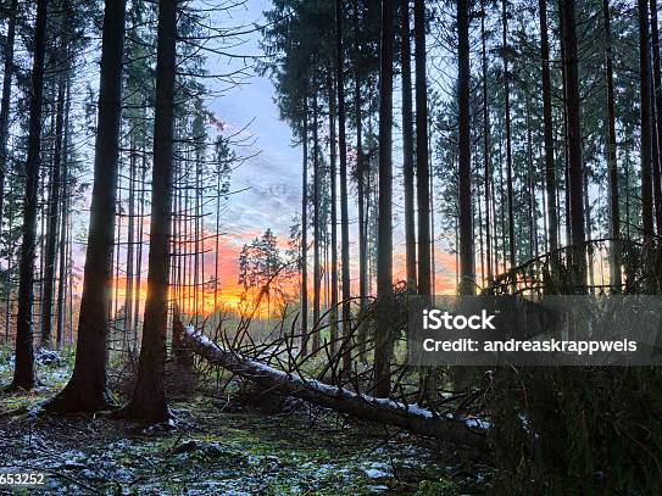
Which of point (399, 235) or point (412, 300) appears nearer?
point (412, 300)

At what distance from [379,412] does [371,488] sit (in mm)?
656

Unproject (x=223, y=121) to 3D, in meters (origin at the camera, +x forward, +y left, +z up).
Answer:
(27.88, 6.23, 7.38)

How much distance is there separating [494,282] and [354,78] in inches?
542

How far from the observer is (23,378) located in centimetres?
997

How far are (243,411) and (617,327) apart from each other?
732 centimetres

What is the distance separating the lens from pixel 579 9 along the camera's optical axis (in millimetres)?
15648

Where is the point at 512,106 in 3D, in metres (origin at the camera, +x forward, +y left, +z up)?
(23.23, -8.94, 6.95)

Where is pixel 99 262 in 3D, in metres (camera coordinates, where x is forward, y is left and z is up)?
(7.59, 3.65, -0.23)

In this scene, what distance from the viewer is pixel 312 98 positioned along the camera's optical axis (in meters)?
18.5

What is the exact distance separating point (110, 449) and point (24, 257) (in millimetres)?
6236

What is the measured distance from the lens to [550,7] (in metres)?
14.1

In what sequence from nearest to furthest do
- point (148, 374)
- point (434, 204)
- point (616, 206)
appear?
point (148, 374), point (616, 206), point (434, 204)

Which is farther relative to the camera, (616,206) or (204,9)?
(616,206)

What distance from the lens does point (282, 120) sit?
65.6 ft

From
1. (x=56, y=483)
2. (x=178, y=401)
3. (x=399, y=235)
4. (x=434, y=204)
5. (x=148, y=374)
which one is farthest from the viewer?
(x=399, y=235)

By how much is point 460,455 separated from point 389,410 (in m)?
0.73

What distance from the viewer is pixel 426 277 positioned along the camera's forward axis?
968 cm

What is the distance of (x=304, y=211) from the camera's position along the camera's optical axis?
19951 mm

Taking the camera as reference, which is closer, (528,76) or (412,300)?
(412,300)

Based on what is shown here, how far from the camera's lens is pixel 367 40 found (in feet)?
46.2

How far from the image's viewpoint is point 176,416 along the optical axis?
24.6 feet

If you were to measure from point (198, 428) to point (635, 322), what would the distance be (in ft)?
19.8
